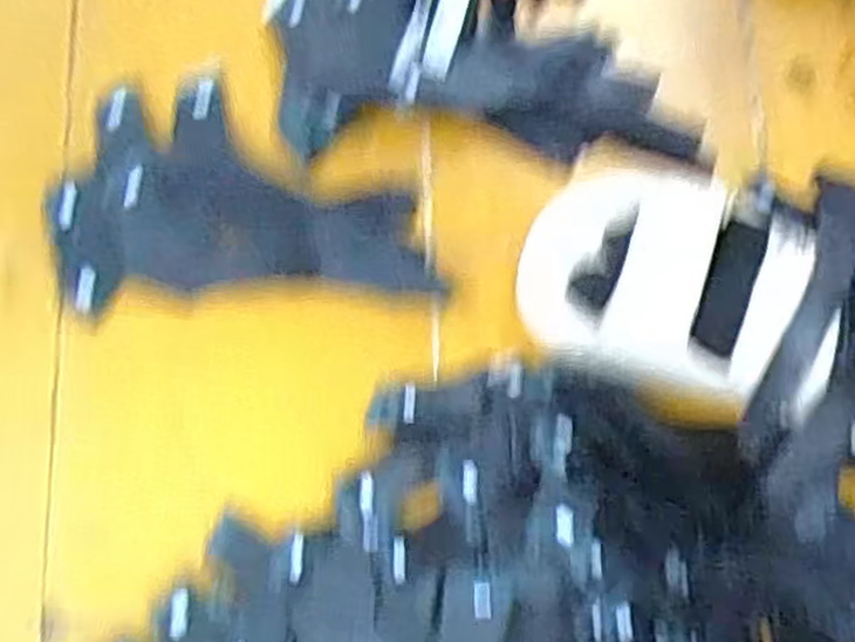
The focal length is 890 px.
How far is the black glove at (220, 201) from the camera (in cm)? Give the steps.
Edges: (45, 216), (410, 196)
True size ≈ 20.4 cm
Apparent size = sqrt((410 - 45)^2 + (216 - 196)^2) = 366 px
Depth = focal length * true size / apparent size = 890 * 20.4 / 366 = 49.6 cm
